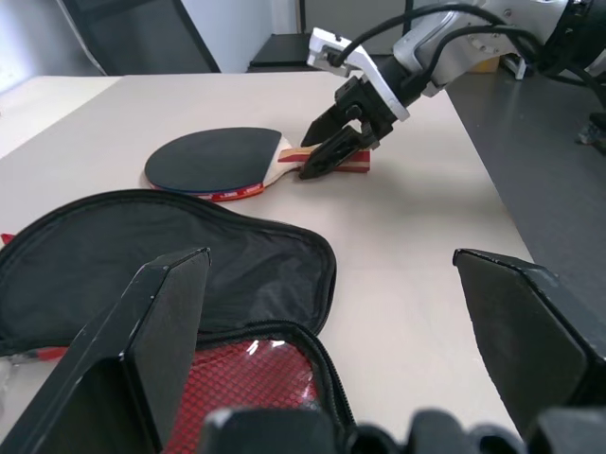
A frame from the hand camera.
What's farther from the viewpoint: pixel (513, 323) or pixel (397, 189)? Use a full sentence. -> Comparing how far pixel (513, 323) and pixel (397, 189) are from the camera, the farther is pixel (397, 189).
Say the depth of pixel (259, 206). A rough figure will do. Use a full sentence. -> From the lens, pixel (259, 206) is about 37cm away.
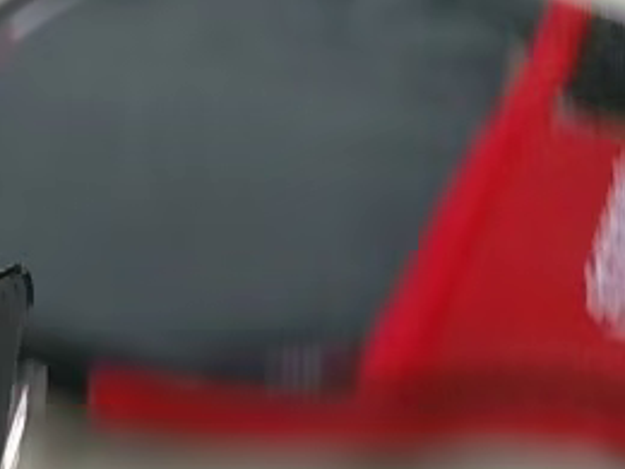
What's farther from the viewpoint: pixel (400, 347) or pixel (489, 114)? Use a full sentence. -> Comparing how far pixel (400, 347) and pixel (489, 114) are from the camera, the farther is pixel (489, 114).
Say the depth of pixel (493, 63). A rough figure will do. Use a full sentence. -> From the lens, pixel (493, 63) is about 27cm away.
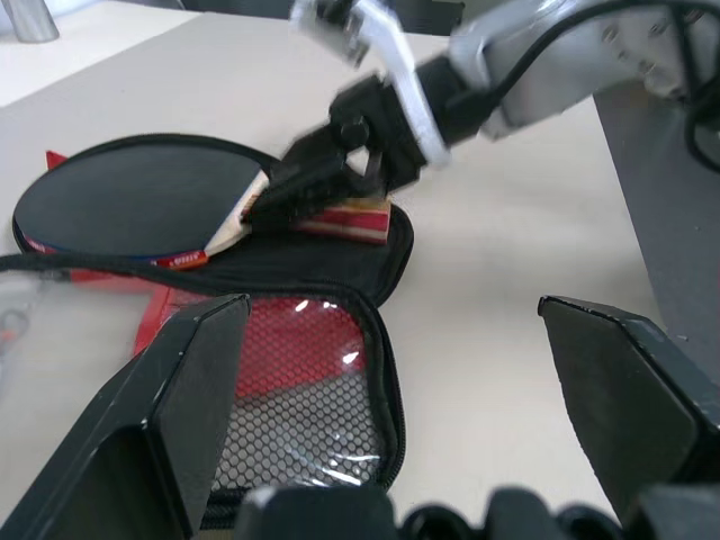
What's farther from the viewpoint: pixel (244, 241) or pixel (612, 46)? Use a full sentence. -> Comparing how far pixel (244, 241) and pixel (612, 46) are from the camera, the farther is pixel (244, 241).
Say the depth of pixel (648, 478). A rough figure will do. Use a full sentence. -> From the lens, pixel (648, 478) is about 7cm away.
